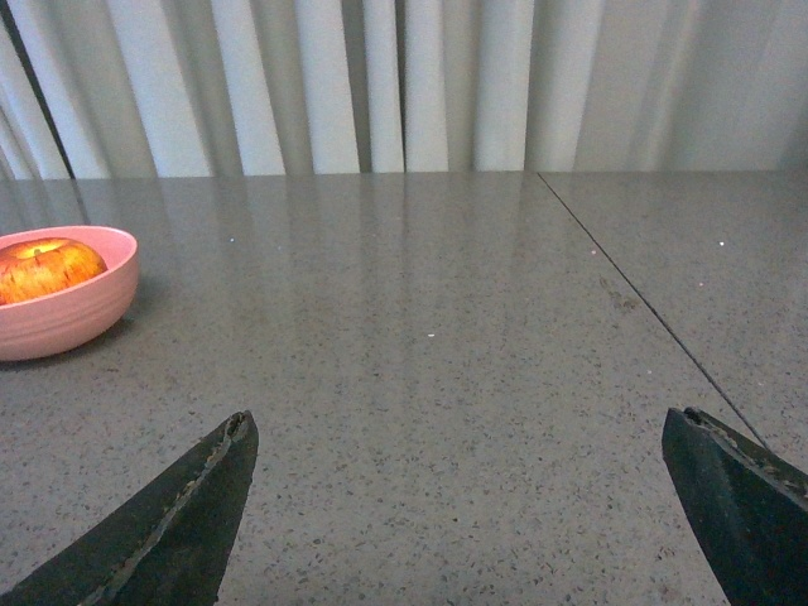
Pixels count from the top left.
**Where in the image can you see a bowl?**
(63, 317)

